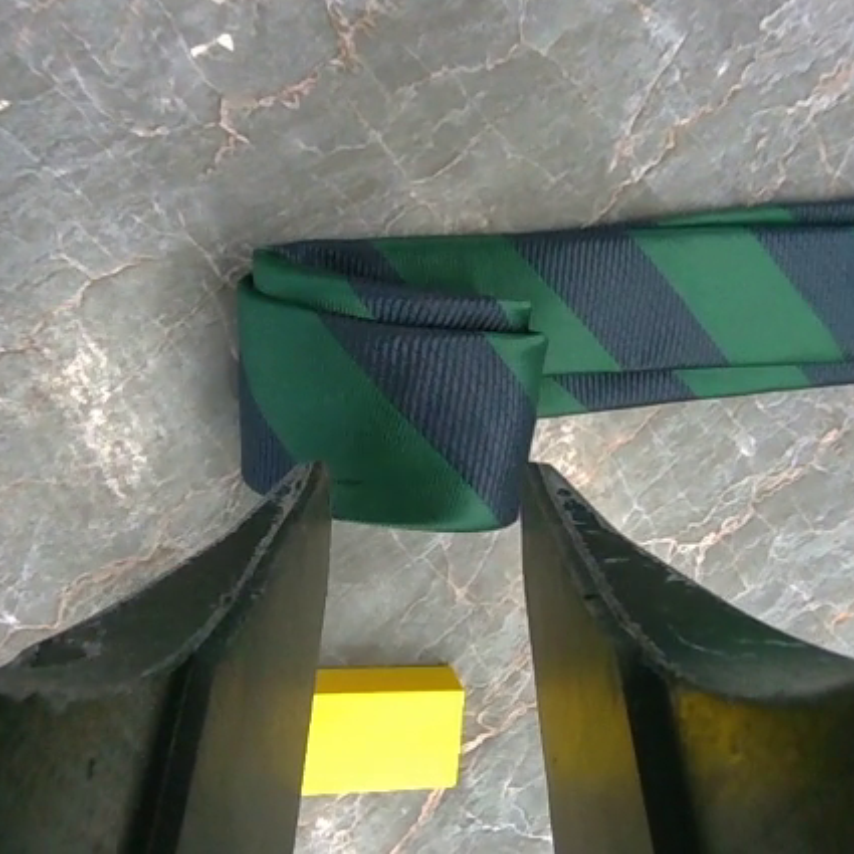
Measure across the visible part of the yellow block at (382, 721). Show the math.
True span: about 2.8 cm
Edge pixels: (382, 668), (382, 790)
Span in pixels = 790 - 668 = 122 px
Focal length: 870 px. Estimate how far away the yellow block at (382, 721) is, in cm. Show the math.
Distance = focal length * true span / span in pixels = 870 * 2.8 / 122 = 20.0 cm
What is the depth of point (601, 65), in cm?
20.0
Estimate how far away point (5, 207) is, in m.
0.18
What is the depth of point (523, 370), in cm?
16.3
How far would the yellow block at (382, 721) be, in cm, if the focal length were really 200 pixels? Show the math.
Distance = focal length * true span / span in pixels = 200 * 2.8 / 122 = 4.6 cm
